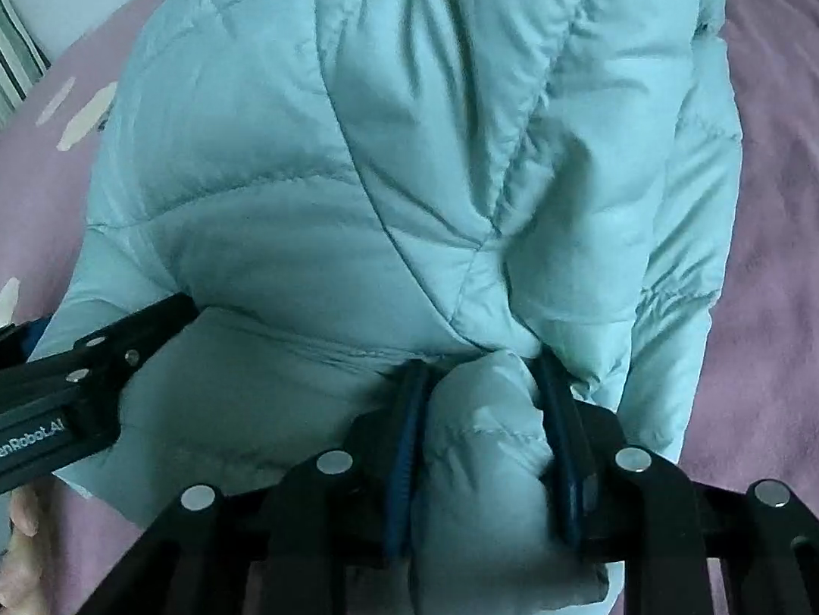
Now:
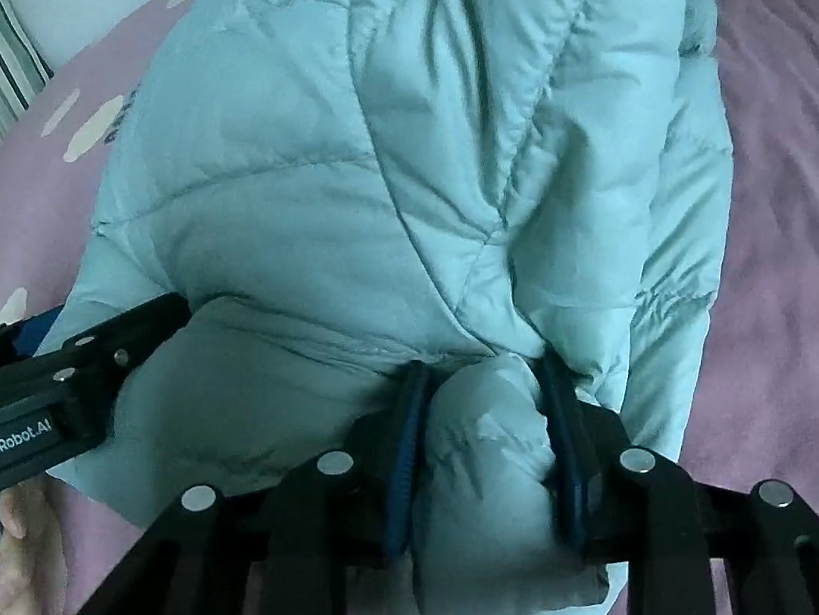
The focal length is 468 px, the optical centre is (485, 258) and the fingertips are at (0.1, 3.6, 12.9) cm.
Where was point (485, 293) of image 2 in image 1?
[480, 301]
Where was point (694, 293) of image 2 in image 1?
[696, 292]
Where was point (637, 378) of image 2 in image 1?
[636, 376]
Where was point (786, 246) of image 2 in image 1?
[794, 232]
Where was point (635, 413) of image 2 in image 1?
[633, 412]
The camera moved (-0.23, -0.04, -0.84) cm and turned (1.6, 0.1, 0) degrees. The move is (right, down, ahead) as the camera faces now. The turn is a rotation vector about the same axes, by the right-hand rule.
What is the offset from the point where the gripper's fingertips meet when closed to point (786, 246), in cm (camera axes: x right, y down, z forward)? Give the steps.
Same point in image 1: (794, 232)
Lens distortion: too large to triangulate
Depth: about 14.8 cm
Right of the camera: about 11.2 cm
Down from the camera: about -0.4 cm
Offset = (right, down, depth) - fingertips = (11.2, -0.4, 14.8) - (0.1, 3.6, 12.9) = (11.1, -4.0, 1.9) cm
Would closing now pinch that exact spot? no
